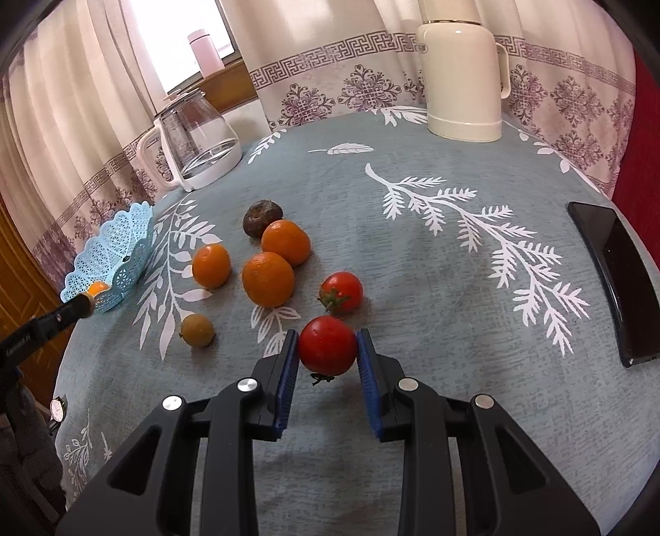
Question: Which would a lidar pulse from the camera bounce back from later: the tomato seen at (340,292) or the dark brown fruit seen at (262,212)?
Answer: the dark brown fruit

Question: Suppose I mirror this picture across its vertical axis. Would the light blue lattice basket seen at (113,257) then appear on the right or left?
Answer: right

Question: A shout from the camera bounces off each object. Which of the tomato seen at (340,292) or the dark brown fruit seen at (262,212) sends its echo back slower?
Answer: the dark brown fruit

